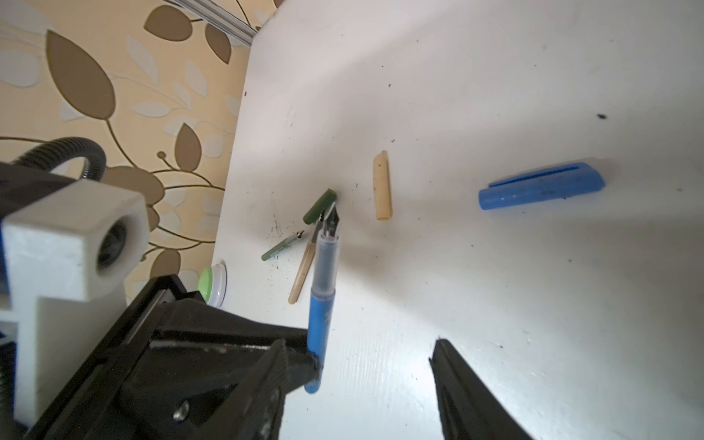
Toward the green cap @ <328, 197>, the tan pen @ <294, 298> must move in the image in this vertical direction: up.
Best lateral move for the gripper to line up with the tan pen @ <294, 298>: left.
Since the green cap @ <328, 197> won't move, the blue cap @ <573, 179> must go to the left in the image to meet it.
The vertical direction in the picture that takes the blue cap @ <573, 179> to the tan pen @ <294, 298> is down.
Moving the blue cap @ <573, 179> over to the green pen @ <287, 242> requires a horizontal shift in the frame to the left.
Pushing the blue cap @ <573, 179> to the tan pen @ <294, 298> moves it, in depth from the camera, farther
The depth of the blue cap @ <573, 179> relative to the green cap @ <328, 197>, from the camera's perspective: closer.
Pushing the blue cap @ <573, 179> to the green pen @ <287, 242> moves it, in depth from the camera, farther
